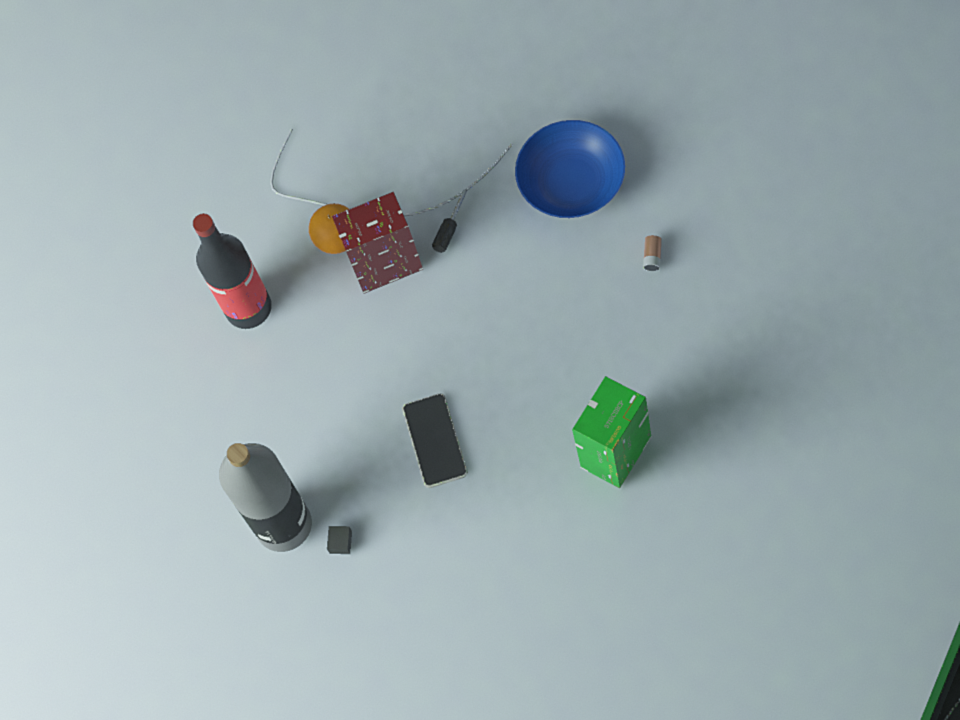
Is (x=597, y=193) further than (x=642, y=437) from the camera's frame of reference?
Yes

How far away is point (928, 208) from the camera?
331.6cm

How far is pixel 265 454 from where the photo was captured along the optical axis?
9.890ft

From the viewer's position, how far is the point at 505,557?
3.182m

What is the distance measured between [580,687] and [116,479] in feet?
2.580

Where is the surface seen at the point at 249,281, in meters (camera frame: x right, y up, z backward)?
(-0.348, 0.119, -3.258)

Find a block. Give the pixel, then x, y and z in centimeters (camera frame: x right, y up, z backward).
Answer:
[339,540], at (-20.8, -26.8, -319.8)

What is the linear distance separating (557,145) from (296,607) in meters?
0.840

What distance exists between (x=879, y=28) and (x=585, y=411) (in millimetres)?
858

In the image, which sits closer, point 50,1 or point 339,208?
point 339,208

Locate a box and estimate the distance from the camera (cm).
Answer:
(378,242), 324.6 cm

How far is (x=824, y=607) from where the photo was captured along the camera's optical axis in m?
3.095

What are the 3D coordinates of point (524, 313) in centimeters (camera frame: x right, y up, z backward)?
(6.9, 7.2, -333.0)

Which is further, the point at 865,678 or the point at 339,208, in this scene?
the point at 339,208

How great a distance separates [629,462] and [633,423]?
0.360ft

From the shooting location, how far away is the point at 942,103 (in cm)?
338.2

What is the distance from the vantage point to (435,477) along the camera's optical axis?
3235mm

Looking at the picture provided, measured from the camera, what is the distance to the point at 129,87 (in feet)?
11.727

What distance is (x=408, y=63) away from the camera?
352.7cm
